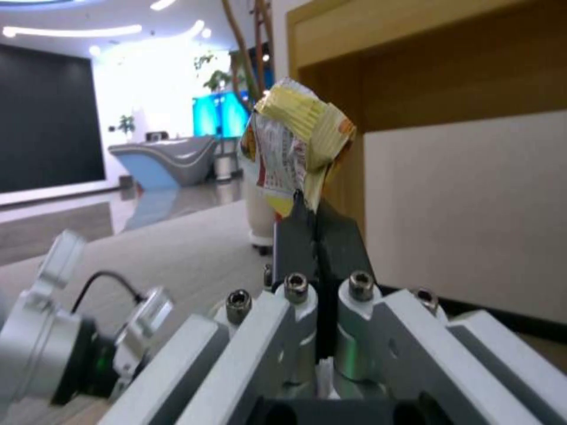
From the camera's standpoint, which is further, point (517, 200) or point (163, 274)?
point (163, 274)

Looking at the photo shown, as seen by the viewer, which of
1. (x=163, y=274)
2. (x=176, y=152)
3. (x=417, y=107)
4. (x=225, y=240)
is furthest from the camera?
(x=176, y=152)

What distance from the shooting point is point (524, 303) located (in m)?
1.03

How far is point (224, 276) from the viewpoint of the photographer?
171.7cm

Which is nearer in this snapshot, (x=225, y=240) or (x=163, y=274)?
(x=163, y=274)

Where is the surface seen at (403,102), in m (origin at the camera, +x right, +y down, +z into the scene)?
(0.369, -0.260, 0.894)

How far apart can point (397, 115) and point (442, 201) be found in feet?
1.33

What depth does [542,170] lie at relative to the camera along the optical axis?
37.52 inches

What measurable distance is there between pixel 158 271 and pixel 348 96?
1.48 metres

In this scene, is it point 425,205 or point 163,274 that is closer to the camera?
point 425,205

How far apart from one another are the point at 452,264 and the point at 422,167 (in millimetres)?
315

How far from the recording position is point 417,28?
50.5cm

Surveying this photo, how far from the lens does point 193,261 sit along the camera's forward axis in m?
1.96

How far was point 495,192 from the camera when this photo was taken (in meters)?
1.03

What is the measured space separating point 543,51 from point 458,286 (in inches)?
27.21

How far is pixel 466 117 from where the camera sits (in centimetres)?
79.9

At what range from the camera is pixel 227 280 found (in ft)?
5.45

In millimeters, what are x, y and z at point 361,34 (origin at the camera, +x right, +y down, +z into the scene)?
(152, -265, 566)

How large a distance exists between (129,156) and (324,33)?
17.319ft

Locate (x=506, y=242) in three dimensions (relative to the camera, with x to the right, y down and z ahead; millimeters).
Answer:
(804, 81, 1035)

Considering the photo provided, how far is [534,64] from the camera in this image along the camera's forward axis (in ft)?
2.31

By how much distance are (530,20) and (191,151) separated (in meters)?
5.07

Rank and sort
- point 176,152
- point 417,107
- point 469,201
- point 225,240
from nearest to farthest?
point 417,107, point 469,201, point 225,240, point 176,152
